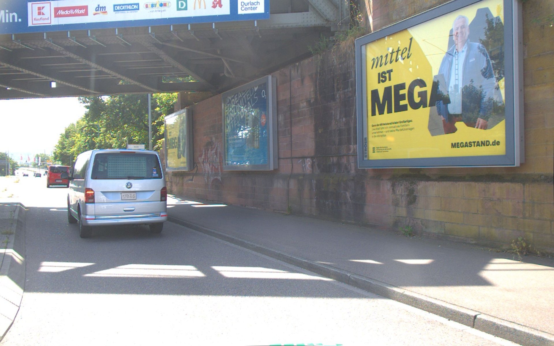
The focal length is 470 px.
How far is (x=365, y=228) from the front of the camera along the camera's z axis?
10589mm

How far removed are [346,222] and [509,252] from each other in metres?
4.37

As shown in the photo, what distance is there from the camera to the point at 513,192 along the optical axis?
25.0 feet

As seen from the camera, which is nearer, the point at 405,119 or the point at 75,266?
the point at 75,266

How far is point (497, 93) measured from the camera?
779 cm

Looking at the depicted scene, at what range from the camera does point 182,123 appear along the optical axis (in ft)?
72.4

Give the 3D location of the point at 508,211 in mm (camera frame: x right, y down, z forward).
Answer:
(3745, 648, 7676)

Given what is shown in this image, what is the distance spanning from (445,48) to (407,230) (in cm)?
350

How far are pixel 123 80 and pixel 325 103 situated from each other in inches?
435

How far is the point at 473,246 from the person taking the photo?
8049 mm

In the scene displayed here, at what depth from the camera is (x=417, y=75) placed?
358 inches

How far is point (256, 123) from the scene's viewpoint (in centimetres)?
1493

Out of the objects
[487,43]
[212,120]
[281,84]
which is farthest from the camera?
[212,120]

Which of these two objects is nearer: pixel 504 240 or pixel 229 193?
pixel 504 240

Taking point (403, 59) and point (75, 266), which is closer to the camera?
point (75, 266)

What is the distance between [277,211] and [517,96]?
26.4 feet

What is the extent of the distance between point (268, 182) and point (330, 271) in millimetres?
8132

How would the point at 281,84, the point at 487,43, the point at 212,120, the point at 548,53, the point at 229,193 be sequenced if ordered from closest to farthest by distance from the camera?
1. the point at 548,53
2. the point at 487,43
3. the point at 281,84
4. the point at 229,193
5. the point at 212,120

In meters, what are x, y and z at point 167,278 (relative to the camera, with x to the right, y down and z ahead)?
(-1.65, 1.48, 6.70)

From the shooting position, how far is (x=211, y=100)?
19.0m

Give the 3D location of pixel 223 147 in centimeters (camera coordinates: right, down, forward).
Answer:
(-217, -82, 1734)

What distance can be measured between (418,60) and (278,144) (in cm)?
612

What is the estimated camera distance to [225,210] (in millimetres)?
15929
